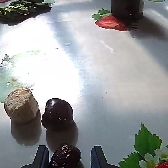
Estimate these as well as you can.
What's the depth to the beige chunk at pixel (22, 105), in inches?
5.5 in.
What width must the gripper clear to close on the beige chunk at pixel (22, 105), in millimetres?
28 mm.
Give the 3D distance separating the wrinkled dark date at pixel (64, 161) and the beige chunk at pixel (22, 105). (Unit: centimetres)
5.6 cm.
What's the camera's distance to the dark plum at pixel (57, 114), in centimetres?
13.5 cm.
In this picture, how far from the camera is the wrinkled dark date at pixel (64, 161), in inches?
4.6 in.
